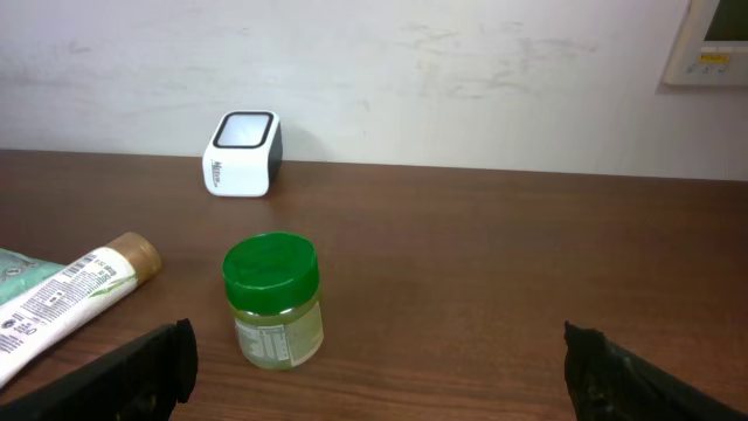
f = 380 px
1. Along the image's horizontal, which way should someone push the white tube to move it toward the jar, left or right?
(A) right
(B) left
(A) right
2. Between saying the white tube is on the photo's right and saying it is on the photo's left, which is the mistake, the first or the second?
(A) the second
(B) the first
(B) the first
